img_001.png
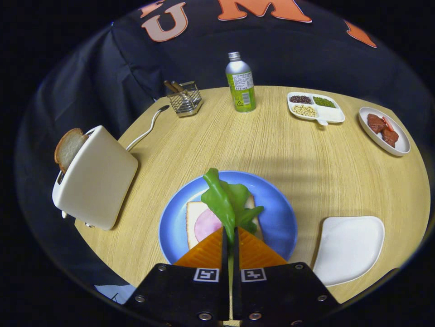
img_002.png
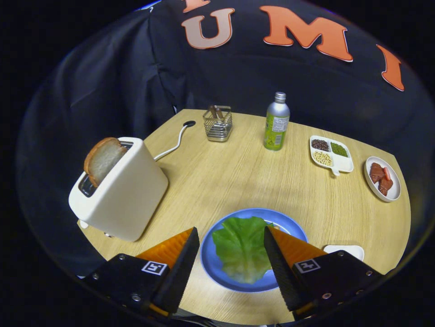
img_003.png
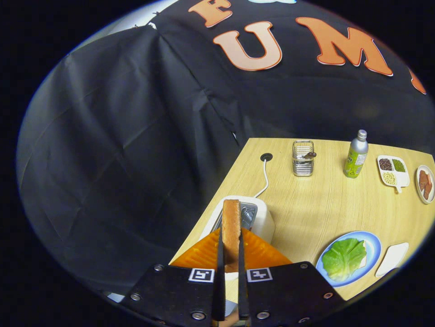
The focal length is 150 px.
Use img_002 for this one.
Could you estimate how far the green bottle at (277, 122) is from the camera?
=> 35.1 cm
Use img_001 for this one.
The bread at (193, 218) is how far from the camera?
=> 20.6 cm
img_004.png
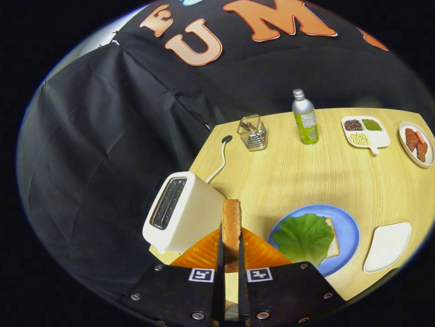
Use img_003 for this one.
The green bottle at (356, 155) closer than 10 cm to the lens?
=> no
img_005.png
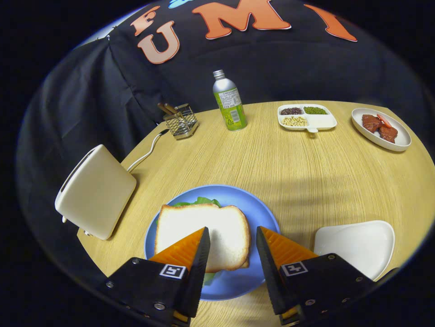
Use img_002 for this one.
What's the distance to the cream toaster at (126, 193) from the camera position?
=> 22.9 cm
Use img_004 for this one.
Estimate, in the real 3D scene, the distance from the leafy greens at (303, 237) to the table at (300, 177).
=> 18.7 cm
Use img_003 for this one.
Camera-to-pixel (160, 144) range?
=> 74.8 cm
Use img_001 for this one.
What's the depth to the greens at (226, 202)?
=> 14.6 cm
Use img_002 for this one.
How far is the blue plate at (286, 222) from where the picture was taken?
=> 24.4 cm
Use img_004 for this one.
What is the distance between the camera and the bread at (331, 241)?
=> 17.9 cm
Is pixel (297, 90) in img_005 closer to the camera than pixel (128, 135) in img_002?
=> yes
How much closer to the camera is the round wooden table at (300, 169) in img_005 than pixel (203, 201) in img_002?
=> 10.3 cm
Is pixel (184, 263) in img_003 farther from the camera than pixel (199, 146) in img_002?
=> no
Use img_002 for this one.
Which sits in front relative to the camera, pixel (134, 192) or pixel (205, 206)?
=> pixel (134, 192)
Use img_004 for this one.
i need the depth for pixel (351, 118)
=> 32.9 cm
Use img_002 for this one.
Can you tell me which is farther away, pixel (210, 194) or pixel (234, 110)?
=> pixel (234, 110)
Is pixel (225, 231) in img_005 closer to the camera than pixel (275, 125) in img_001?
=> yes
